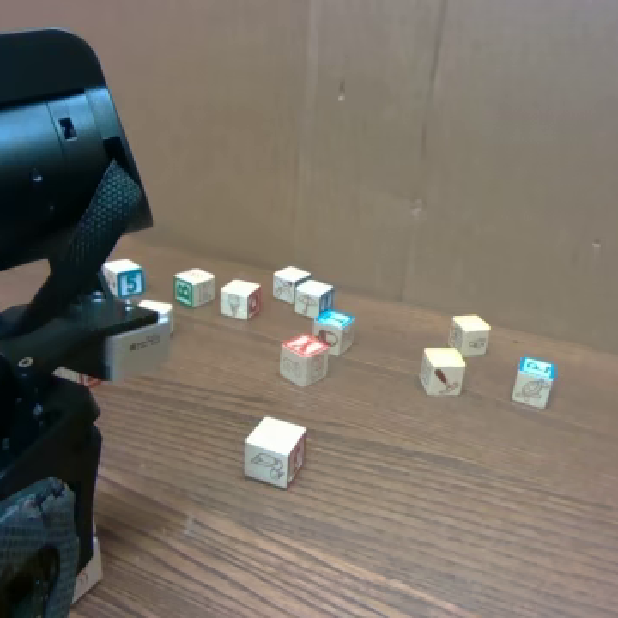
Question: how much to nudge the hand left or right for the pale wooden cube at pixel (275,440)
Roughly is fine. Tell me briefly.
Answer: Best guess: 61mm to the left.

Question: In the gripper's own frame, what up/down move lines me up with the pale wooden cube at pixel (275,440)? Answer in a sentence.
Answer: Move the gripper 155mm down.

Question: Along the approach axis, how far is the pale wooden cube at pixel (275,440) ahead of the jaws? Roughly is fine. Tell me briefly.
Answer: Estimated 218mm.

